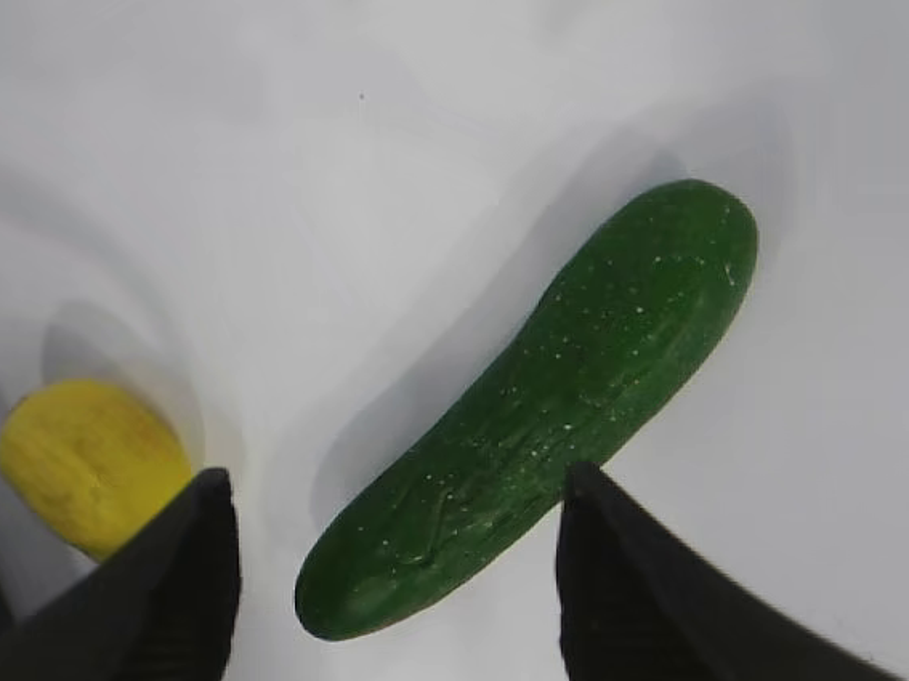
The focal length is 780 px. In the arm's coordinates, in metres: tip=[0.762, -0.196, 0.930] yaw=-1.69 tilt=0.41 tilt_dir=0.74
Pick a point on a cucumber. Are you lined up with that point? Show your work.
Cucumber: pixel (557, 402)
Where the gripper would land: (503, 388)
Error right in the image ~ 0.015 m
Error up in the image ~ -0.002 m
Image right, in the arm's axes = (cos(yaw), sin(yaw)) = (cos(-1.69), sin(-1.69)) = (-0.119, -0.993)
Image up, in the arm's axes = (-sin(yaw), cos(yaw)) = (0.993, -0.119)
Move = error right * image right + error up * image up = 0.015 * (-0.119, -0.993) + (-0.002) * (0.993, -0.119) = (-0.004, -0.015) m
Target = tip + move = (0.762, -0.196) + (-0.004, -0.015) = (0.758, -0.211) m
Distance to move = sqrt((-0.004)**2 + (-0.015)**2) = 0.016 m
Lined up (within 0.02 m)? 0.016 < 0.02, so yes
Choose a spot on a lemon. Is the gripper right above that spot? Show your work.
Lemon: pixel (93, 465)
Where the gripper would land: (503, 388)
Error right in the image ~ -0.136 m
Error up in the image ~ -0.033 m
Image right, in the arm's axes = (cos(yaw), sin(yaw)) = (cos(-1.69), sin(-1.69)) = (-0.119, -0.993)
Image up, in the arm's axes = (-sin(yaw), cos(yaw)) = (0.993, -0.119)
Move = error right * image right + error up * image up = -0.136 * (-0.119, -0.993) + (-0.033) * (0.993, -0.119) = (-0.017, 0.139) m
Target = tip + move = (0.762, -0.196) + (-0.017, 0.139) = (0.745, -0.057) m
Distance to move = sqrt((-0.017)**2 + 0.139**2) = 0.140 m
Lined up (within 0.02 m)? 0.140 >= 0.02, so no
